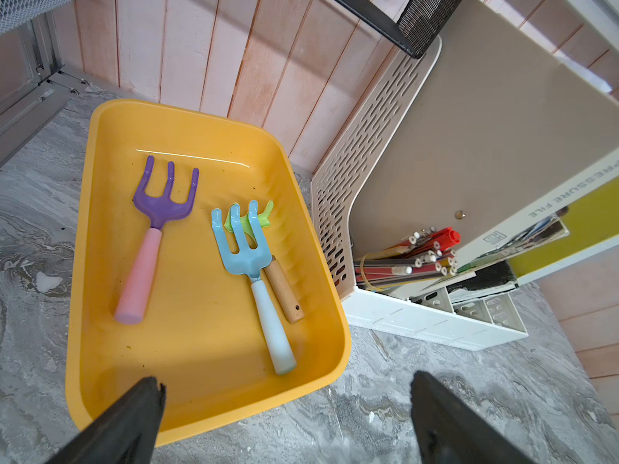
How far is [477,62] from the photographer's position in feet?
0.831

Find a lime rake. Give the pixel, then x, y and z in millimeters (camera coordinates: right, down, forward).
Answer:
(284, 287), at (-34, 67, 327)

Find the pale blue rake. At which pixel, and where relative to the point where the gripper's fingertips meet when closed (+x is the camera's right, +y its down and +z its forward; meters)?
[253,277], offset (-0.062, 0.001, 0.228)

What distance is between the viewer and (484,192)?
0.241 meters

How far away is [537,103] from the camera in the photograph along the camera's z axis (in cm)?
21.3

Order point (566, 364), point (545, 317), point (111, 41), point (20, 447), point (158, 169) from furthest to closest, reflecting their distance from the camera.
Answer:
point (545, 317) → point (566, 364) → point (111, 41) → point (158, 169) → point (20, 447)

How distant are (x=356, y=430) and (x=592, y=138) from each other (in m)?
0.322

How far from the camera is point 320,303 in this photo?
0.307 metres

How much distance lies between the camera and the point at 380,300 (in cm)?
31.7

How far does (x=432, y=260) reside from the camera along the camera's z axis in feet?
0.739

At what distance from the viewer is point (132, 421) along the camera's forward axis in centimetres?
7.1

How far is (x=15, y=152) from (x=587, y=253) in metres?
0.704

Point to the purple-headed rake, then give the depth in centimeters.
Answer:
[157, 224], 29.6 centimeters

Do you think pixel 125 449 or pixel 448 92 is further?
pixel 448 92

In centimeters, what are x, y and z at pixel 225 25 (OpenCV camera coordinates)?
(-12.5, -28.6, 37.9)

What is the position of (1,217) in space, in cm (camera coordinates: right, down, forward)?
(-31.4, -1.4, 23.6)

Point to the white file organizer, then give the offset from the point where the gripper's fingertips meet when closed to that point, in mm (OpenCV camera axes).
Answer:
[362, 161], offset (79, -143, 273)

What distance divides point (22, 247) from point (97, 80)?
314mm

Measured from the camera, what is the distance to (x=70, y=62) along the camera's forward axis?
0.397 metres

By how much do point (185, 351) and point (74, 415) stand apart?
0.109 meters

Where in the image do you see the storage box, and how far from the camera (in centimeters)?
[79, 281], 18.3 centimeters

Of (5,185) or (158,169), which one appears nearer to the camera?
(5,185)
